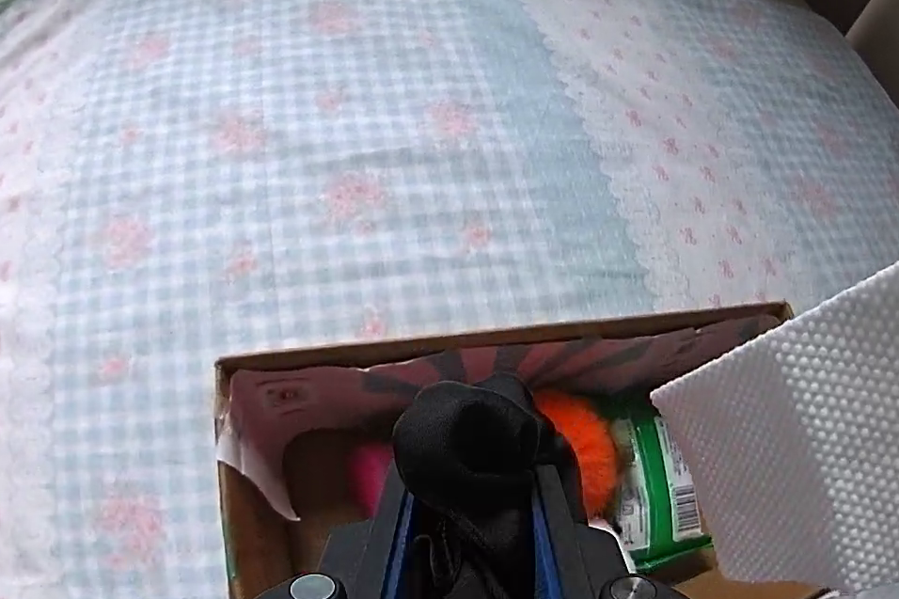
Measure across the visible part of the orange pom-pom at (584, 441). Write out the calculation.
True size ≈ 6.4 cm
Opposite edges: (561, 391), (611, 498)
Size in pixels = √((611 − 561)² + (498 − 391)²) = 118 px
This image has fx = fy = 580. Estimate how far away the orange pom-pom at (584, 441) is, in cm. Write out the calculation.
Distance = focal length × true size / size in pixels = 580 × 6.4 / 118 = 31.5 cm
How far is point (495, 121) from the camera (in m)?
0.449
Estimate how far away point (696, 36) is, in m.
0.557
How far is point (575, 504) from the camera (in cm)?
10.8
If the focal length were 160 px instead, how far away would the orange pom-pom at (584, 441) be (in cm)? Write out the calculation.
Distance = focal length × true size / size in pixels = 160 × 6.4 / 118 = 8.7 cm
